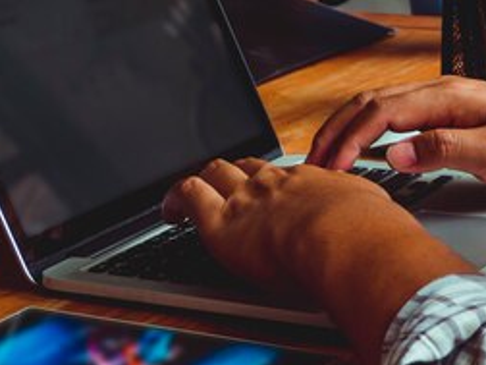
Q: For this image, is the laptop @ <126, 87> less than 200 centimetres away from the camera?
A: yes
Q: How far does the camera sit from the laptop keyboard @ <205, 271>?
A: about 99.7 centimetres
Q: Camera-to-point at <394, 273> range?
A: about 88.0 centimetres
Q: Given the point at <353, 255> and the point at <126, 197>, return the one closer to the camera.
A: the point at <353, 255>
